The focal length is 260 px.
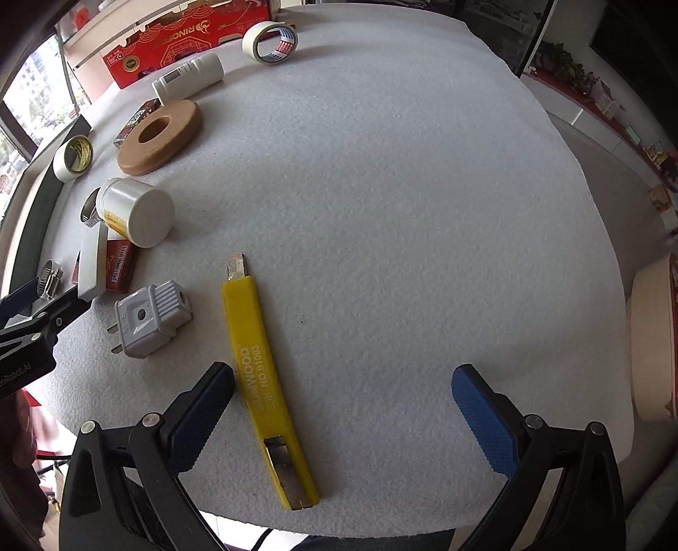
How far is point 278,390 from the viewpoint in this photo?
115 millimetres

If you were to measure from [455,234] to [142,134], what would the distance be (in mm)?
271

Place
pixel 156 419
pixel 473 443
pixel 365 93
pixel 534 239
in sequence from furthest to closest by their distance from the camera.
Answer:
pixel 365 93 → pixel 534 239 → pixel 473 443 → pixel 156 419

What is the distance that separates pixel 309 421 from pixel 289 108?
0.721 ft

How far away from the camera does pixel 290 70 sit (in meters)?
0.190

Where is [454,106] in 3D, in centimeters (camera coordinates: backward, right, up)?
(-17.6, 10.1, 16.5)

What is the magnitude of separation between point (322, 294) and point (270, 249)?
0.039 meters

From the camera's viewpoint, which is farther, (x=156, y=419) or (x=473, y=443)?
(x=473, y=443)

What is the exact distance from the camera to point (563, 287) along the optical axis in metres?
0.134

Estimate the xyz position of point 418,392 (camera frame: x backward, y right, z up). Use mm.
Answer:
(-120, 38, -51)

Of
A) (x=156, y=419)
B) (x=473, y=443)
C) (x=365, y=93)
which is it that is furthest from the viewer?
(x=365, y=93)

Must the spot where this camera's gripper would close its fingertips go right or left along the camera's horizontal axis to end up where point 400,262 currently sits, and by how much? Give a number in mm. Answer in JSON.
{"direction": "right", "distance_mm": 30}

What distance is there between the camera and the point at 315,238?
141 mm

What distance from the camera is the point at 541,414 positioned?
0.114 metres

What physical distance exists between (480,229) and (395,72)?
7.34 inches

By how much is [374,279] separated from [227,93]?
0.753 ft

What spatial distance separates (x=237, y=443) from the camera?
0.111 m

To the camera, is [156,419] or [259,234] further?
[259,234]

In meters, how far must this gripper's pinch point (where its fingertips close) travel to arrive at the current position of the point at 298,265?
0.055

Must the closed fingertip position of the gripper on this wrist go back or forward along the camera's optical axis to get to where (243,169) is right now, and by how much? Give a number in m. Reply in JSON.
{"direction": "forward", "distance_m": 0.025}

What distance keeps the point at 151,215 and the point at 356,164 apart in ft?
0.430

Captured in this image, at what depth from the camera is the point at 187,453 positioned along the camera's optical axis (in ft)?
0.207

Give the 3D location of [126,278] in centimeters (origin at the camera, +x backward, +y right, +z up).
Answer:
(-12.8, -14.1, 0.7)

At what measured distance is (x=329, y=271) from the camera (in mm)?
136

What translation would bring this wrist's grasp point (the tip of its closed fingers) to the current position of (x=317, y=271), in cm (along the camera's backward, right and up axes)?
(-0.7, -1.4, 4.6)

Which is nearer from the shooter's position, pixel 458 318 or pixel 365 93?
pixel 458 318

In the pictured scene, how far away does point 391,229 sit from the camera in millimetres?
142
